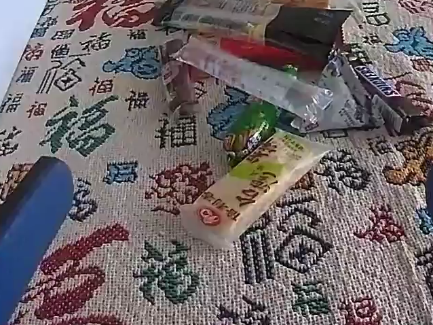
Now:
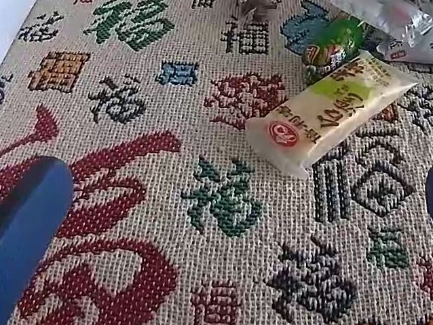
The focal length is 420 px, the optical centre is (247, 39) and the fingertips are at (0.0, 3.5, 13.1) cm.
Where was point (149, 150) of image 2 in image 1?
[104, 241]
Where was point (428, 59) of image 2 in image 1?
[341, 125]
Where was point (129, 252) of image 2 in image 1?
out of view
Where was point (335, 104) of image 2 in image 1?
[251, 184]
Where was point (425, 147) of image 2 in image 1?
[341, 207]
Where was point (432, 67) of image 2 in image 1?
[347, 131]
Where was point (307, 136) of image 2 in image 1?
[228, 215]
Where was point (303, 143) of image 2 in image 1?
[226, 221]
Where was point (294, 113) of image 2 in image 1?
[216, 197]
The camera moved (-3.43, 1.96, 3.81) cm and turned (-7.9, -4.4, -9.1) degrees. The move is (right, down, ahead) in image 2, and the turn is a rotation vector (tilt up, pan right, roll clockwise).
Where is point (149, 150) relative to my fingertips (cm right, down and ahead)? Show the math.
Match in image 1: (104, 241)
Lens distortion: too large to triangulate
Depth by eye ≈ 19.9 cm
Right of the camera ≈ -4.8 cm
Down from the camera ≈ 5.5 cm
From the fingertips = (right, down, depth) - fingertips = (-4.8, 5.5, 19.9) - (0.0, 3.5, 13.1) = (-4.8, 2.0, 6.8) cm
Between the fingers? no
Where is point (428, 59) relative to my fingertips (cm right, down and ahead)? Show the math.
Match in image 1: (341, 125)
Lens distortion: too large to triangulate
Depth by eye ≈ 24.7 cm
Right of the camera ≈ 11.5 cm
Down from the camera ≈ 1.3 cm
From the fingertips = (right, down, depth) - fingertips = (11.5, 1.3, 24.7) - (0.0, 3.5, 13.1) = (11.5, -2.2, 11.6) cm
Between the fingers? no
